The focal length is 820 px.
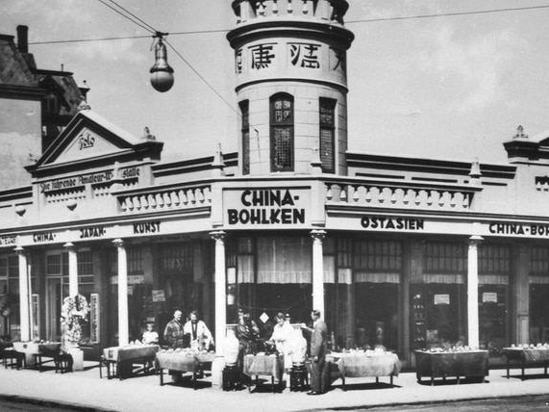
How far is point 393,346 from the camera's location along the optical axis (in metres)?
22.1

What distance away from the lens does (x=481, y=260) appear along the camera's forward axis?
23417 mm

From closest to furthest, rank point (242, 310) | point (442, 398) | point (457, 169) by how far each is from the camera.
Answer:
1. point (442, 398)
2. point (242, 310)
3. point (457, 169)

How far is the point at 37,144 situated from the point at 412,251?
884 inches

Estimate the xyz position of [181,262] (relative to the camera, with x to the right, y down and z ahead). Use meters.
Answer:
(-2.65, 1.60, 23.40)

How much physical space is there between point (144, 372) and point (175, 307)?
2.26 m

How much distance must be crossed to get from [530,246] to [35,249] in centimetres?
1603

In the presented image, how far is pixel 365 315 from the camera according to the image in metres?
21.8

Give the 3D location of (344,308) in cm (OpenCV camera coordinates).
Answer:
(184, 268, 2139)

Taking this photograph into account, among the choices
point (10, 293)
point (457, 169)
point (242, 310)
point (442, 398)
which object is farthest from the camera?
point (10, 293)

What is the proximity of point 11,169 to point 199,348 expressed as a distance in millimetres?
21290

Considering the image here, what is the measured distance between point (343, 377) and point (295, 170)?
19.7ft

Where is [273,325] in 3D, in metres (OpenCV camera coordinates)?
(-0.02, 3.00, 20.53)

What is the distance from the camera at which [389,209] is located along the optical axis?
66.6 ft

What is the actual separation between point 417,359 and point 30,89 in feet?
86.0

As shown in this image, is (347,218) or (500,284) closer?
(347,218)

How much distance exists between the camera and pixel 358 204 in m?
20.0

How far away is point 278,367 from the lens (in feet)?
60.2

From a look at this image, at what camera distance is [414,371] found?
22.1 metres

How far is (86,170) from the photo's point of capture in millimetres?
28287

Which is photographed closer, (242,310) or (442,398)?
(442,398)

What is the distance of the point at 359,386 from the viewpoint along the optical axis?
19.1 metres
